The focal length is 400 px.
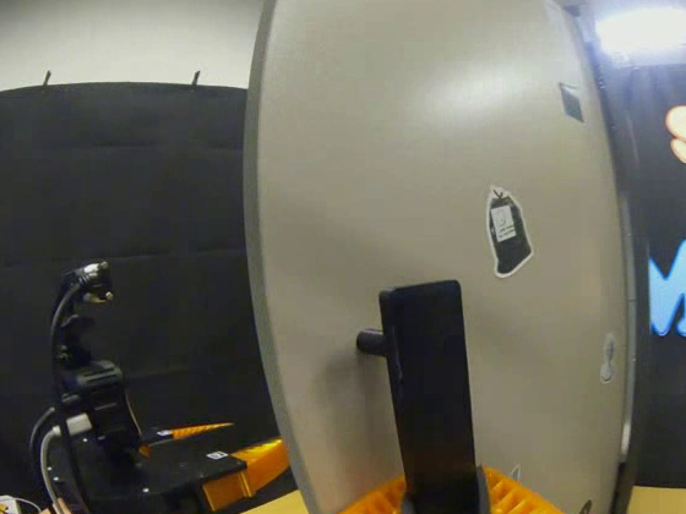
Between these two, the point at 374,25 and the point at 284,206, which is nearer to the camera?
the point at 284,206

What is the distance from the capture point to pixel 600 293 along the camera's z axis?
253 mm

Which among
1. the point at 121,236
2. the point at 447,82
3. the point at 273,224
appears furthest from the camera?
the point at 121,236

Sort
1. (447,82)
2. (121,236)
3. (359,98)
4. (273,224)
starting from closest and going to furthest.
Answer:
(273,224)
(359,98)
(447,82)
(121,236)

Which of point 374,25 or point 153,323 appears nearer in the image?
point 374,25

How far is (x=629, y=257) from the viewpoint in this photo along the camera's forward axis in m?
0.295

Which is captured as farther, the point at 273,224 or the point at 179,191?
the point at 179,191

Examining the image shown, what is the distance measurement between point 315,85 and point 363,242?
0.210ft

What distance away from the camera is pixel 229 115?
949mm

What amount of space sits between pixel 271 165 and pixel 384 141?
0.047 metres

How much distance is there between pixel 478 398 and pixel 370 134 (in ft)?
0.435

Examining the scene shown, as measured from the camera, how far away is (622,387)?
0.939 ft

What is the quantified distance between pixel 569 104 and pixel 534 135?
0.089 meters

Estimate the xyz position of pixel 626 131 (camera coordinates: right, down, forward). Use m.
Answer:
(0.272, -0.157, 0.302)

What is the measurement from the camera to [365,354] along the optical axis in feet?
0.405

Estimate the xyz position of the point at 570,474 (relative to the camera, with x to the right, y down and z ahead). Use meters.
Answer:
(0.160, 0.185, 0.213)

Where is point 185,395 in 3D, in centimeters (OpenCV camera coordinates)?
(-38.9, 34.5, 81.7)

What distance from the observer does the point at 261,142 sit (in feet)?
0.361

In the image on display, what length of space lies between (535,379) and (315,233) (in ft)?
0.520

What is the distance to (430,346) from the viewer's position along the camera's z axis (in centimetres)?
11.1

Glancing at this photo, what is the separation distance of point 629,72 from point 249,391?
1496 millimetres

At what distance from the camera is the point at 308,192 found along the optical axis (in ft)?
0.387

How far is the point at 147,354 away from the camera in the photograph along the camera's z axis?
793mm
